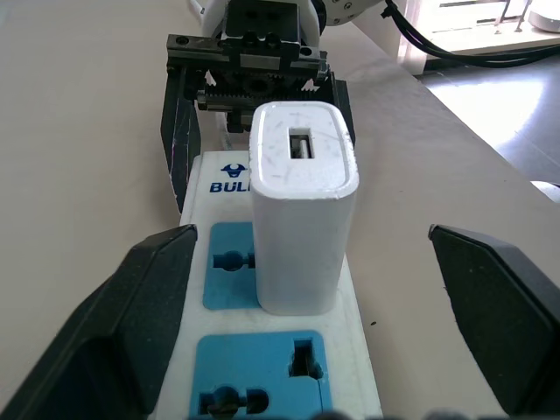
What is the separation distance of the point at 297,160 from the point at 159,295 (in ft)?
0.147

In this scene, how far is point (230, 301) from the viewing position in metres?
0.107

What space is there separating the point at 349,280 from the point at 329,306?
1.5 cm

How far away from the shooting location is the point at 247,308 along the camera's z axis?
105 millimetres

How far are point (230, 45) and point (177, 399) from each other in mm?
136

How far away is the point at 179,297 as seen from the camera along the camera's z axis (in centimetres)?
8.9

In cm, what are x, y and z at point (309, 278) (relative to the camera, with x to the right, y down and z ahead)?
(0.8, 1.8, 9.4)

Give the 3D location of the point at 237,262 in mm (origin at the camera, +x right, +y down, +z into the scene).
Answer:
(-15, 18, 120)

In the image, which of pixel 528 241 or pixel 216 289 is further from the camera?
pixel 528 241

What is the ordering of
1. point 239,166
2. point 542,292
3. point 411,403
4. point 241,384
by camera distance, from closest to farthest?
1. point 542,292
2. point 241,384
3. point 411,403
4. point 239,166

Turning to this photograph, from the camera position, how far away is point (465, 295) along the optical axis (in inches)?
3.31

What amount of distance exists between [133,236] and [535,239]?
19.3 cm

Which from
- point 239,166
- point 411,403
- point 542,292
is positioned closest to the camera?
point 542,292

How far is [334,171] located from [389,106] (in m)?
0.188

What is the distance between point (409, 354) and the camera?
124 mm

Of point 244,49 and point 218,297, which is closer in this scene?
point 218,297

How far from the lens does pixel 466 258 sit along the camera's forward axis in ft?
0.273

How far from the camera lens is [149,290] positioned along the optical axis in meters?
0.069

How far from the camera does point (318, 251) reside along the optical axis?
0.088 metres

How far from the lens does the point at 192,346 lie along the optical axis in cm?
9.7

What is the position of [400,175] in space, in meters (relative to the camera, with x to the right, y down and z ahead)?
(0.068, -0.020, 0.195)

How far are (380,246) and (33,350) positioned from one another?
151mm

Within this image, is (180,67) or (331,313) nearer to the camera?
(331,313)
